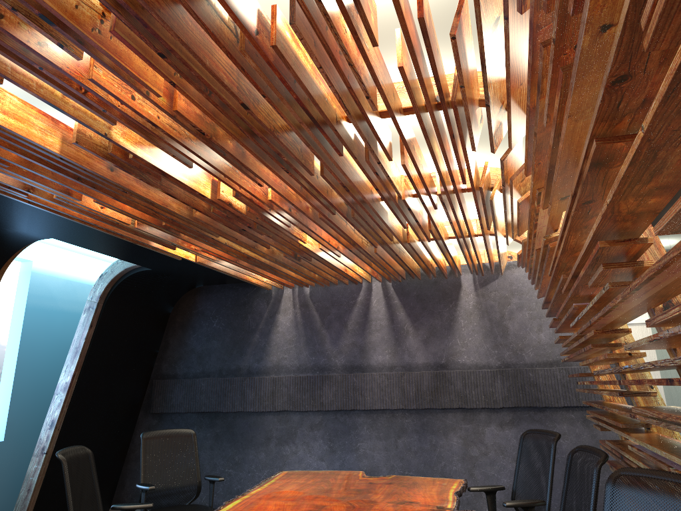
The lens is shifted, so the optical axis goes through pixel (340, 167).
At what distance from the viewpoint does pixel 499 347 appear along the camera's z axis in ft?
24.4

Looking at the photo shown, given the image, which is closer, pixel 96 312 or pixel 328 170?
pixel 328 170

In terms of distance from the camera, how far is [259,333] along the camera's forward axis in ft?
27.4

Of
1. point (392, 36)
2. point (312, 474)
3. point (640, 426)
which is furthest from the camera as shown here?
point (312, 474)

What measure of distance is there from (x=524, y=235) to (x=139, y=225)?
387 cm

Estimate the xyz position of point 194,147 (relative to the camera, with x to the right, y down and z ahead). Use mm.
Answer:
(-883, -125, 3528)

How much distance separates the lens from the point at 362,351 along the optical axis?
7.88m

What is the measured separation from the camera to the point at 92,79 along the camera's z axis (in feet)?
8.79

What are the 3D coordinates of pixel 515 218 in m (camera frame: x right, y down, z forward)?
(1.45, 0.42, 4.81)

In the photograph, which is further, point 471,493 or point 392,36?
point 471,493

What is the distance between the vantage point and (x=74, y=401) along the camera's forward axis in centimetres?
716

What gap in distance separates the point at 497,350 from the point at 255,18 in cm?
626

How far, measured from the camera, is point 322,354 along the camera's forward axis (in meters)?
8.01

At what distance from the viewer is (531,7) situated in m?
1.98

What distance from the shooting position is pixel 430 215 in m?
4.95

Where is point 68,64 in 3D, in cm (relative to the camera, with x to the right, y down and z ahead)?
(-122, -46, 263)

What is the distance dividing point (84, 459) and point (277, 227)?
89.3 inches

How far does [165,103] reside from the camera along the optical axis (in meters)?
2.99

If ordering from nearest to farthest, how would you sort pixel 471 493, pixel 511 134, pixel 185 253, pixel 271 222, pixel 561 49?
pixel 561 49 < pixel 511 134 < pixel 271 222 < pixel 185 253 < pixel 471 493

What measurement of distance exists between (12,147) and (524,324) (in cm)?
624

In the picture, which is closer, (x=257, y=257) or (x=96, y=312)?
(x=257, y=257)

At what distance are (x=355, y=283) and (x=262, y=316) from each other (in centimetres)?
150

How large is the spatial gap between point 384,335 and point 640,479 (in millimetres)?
5648
